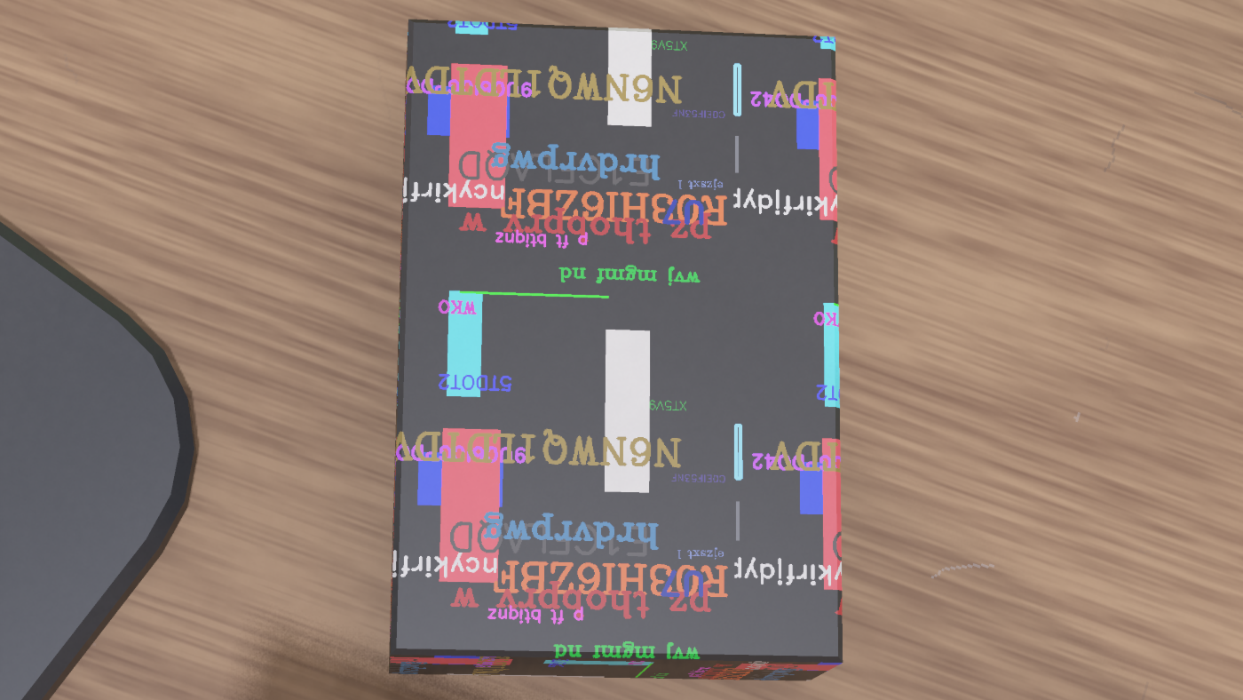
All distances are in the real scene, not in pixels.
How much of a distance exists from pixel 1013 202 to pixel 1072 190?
0.033ft

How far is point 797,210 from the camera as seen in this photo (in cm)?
36.9

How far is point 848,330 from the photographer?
0.396m

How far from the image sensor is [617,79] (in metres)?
0.370

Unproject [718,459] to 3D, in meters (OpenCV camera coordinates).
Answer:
(0.014, 0.016, 0.359)

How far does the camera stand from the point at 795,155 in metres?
0.371

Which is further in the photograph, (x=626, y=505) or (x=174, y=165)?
(x=174, y=165)

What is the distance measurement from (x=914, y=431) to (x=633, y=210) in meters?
0.062

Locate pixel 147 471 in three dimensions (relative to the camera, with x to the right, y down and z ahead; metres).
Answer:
(-0.070, 0.018, 0.370)

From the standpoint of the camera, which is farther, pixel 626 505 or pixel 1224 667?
pixel 1224 667

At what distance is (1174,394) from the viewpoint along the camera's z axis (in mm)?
399

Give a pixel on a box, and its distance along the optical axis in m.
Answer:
(617,355), 0.361 m

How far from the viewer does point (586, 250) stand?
36.4cm

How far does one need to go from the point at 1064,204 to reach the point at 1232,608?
0.229 feet

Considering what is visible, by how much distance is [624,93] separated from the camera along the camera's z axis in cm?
37.0

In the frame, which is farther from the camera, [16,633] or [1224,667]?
[1224,667]

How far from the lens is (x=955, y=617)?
15.26 inches

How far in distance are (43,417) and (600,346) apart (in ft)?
0.275
